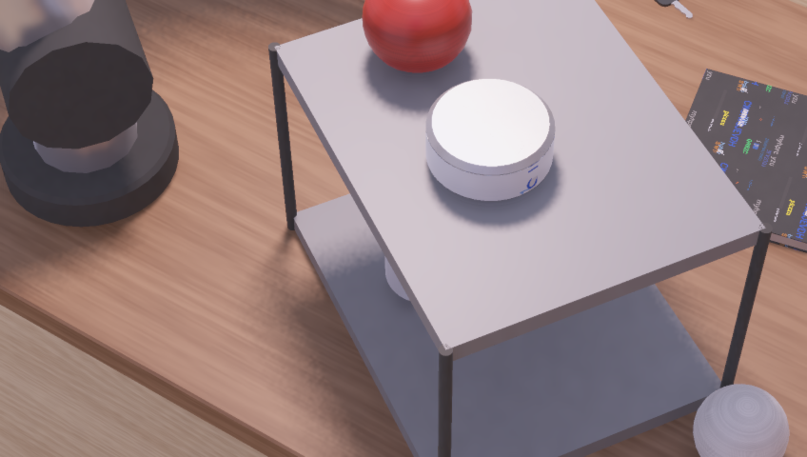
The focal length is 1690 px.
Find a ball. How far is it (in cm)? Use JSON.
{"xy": [740, 424], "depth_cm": 116.4}
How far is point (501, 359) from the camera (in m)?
1.258
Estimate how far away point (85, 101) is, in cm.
126.6
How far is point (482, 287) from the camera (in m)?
1.066
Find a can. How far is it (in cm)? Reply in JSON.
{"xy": [489, 140], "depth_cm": 109.6}
